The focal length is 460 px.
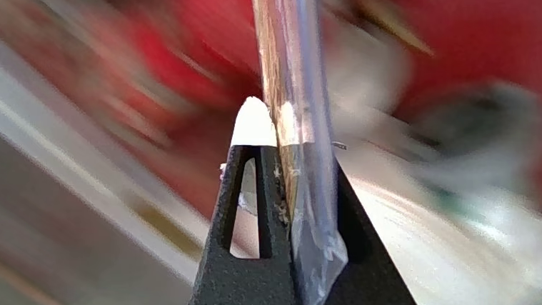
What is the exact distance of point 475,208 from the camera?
378 mm

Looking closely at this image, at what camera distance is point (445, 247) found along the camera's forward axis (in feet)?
1.282

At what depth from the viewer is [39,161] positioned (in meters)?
0.368

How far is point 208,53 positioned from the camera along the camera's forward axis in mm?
310

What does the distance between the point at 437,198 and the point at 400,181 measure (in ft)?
0.110

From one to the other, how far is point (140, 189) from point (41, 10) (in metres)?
0.165

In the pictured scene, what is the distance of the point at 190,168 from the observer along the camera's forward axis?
0.417 m

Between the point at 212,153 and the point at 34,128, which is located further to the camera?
the point at 212,153

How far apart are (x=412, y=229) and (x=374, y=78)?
137 mm

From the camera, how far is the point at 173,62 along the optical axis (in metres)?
0.334

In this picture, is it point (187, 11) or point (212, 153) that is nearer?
point (187, 11)

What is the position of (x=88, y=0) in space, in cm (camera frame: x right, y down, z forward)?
(-14.2, -11.8, 34.5)

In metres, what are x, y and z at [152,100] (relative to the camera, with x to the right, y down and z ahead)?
(-0.096, -0.042, 0.365)

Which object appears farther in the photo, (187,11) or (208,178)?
(208,178)

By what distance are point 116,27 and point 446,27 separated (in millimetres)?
257

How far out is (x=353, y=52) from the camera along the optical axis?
312 mm

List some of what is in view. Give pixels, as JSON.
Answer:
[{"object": "card", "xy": [290, 18]}]

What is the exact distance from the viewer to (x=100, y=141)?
36.7 centimetres
